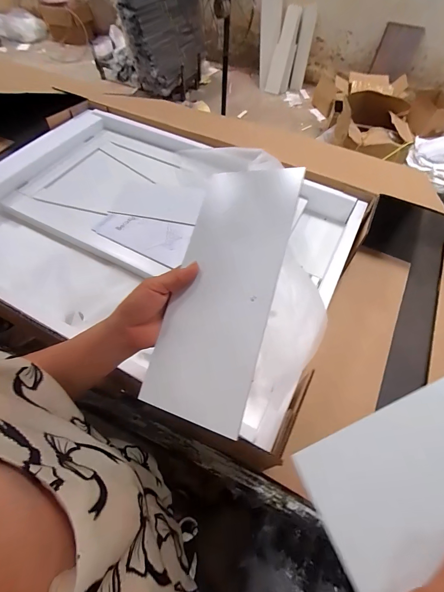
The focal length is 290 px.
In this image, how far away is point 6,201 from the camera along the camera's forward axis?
735mm

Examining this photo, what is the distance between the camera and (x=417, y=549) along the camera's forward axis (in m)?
0.24

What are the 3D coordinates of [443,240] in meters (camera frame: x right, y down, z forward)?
(0.611, -0.153, 0.813)

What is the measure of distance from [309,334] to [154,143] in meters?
0.72

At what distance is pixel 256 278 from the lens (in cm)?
31.6

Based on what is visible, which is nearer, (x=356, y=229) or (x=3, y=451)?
(x=3, y=451)

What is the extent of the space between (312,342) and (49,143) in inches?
34.92

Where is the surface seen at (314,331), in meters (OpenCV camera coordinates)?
(0.166, 0.064, 0.527)

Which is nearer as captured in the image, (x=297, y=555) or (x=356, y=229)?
(x=356, y=229)

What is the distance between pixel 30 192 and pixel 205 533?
110.3cm

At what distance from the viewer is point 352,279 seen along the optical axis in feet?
2.24

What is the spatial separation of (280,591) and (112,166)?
1283 mm

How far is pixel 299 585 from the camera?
0.81 m

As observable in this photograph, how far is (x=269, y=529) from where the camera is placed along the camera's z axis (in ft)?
2.94

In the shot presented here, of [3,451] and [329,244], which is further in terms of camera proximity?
[329,244]

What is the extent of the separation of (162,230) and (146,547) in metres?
0.57

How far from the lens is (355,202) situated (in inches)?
27.93

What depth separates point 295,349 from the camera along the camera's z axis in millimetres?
525

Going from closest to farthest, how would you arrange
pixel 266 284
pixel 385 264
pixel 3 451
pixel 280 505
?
pixel 3 451 → pixel 266 284 → pixel 280 505 → pixel 385 264

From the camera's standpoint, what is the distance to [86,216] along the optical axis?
0.72 metres

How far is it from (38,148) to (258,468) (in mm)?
962

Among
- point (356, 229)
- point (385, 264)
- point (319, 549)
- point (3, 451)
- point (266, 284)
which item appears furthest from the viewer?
point (319, 549)

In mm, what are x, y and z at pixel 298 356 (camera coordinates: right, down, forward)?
(135, 106, 518)
